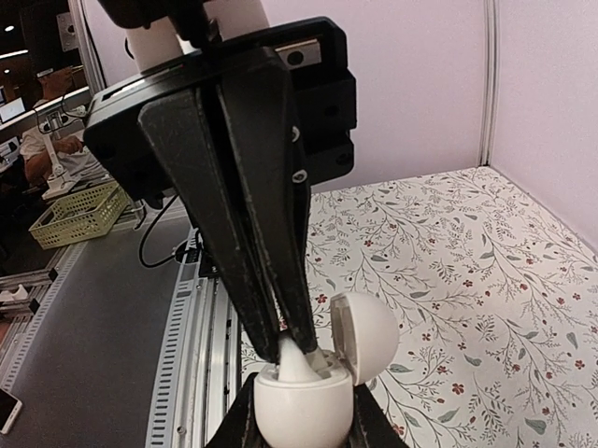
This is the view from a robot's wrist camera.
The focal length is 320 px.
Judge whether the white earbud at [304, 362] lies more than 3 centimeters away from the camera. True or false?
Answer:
true
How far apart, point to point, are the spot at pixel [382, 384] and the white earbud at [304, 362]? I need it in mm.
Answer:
361 millimeters
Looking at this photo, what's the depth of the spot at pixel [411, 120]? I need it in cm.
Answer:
79.2 centimeters
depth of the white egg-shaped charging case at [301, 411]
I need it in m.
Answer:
0.058 meters
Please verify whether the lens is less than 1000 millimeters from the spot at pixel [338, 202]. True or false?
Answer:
true
